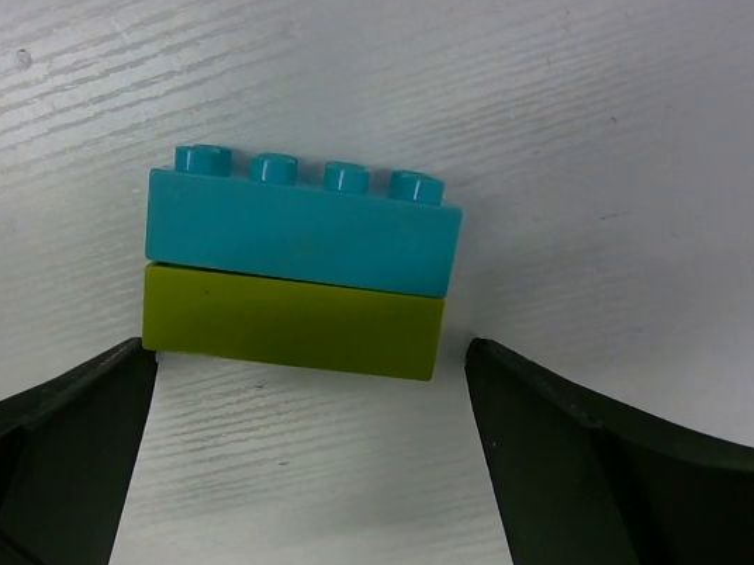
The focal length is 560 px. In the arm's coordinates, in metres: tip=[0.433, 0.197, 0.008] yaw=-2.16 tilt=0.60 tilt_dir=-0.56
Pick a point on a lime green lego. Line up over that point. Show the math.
Lime green lego: pixel (229, 315)
Where the gripper would land: (307, 349)
Error right in the image ≈ -0.016 m
Error up in the image ≈ 0.020 m
Image right, in the arm's axes = (cos(yaw), sin(yaw)) = (cos(-2.16), sin(-2.16)) = (-0.556, -0.831)
Image up, in the arm's axes = (-sin(yaw), cos(yaw)) = (0.831, -0.556)
Move = error right × image right + error up × image up = -0.016 × (-0.556, -0.831) + 0.020 × (0.831, -0.556) = (0.026, 0.002) m
Target = tip + move = (0.433, 0.197) + (0.026, 0.002) = (0.459, 0.199) m
Length of the move = √(0.026² + 0.002²) = 0.026 m
Lined up before moving (within 0.02 m)? 0.026 ≥ 0.02, so no
